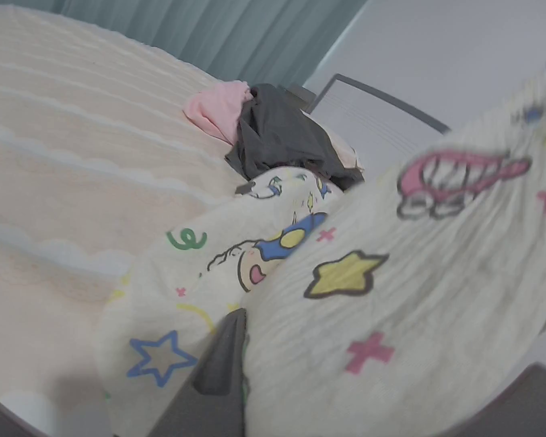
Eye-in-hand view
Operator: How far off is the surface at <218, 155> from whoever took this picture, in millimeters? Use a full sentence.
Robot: From the lens, the surface at <218, 155> is about 246 millimeters away.
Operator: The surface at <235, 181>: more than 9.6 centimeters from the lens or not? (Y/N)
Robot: Y.
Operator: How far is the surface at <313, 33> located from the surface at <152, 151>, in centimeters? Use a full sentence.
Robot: A straight line from the surface at <313, 33> to the surface at <152, 151> would be 174.2 centimeters long.
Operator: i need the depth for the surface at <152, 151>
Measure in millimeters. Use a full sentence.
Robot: Along the camera's viewing axis, the surface at <152, 151> is 168 millimeters out.
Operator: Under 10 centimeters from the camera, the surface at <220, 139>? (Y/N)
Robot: N.
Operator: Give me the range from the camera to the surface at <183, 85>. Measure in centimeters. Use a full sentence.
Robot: The distance from the camera to the surface at <183, 85> is 40.4 centimeters.
